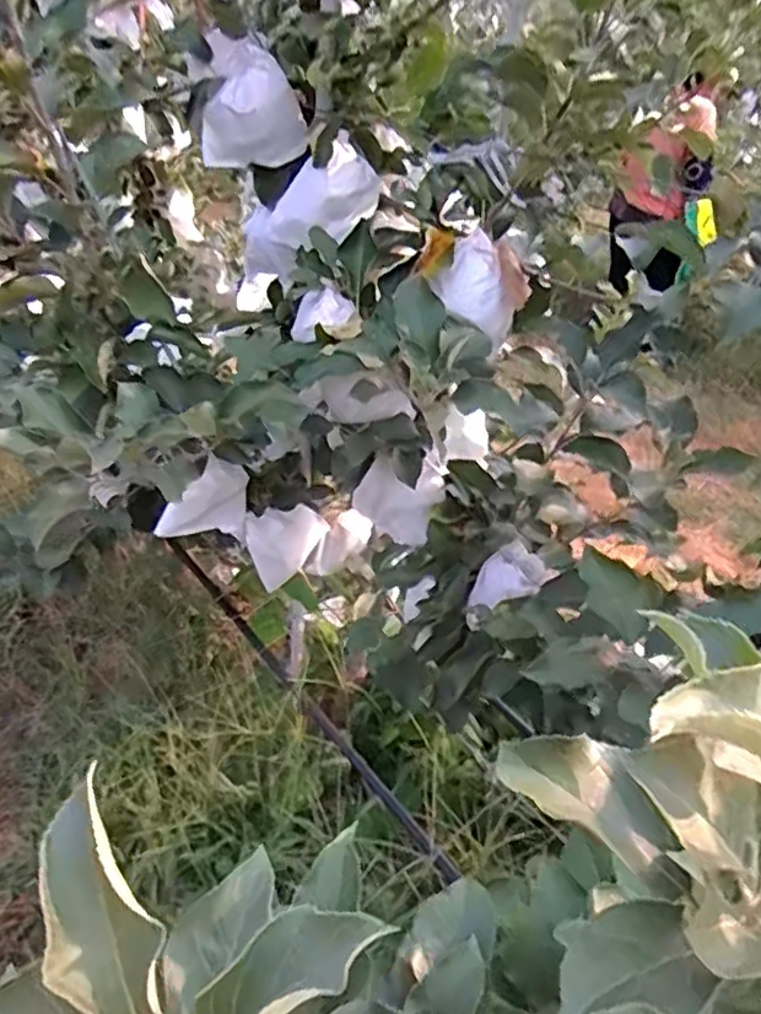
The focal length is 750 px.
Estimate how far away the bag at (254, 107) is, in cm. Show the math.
Opposite edges: (247, 37), (247, 168)
Physical size ≈ 15.9 cm
Apparent size = 168 − 37 = 131 px
Depth = focal length × physical size ÷ apparent size = 750 × 15.9 ÷ 131 = 91.0 cm
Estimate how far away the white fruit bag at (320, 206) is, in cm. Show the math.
Opposite edges: (245, 273), (370, 165)
Physical size ≈ 20.9 cm
Apparent size = √((370 − 245)² + (273 − 165)²) = 165 px
Depth = focal length × physical size ÷ apparent size = 750 × 20.9 ÷ 165 = 95.0 cm
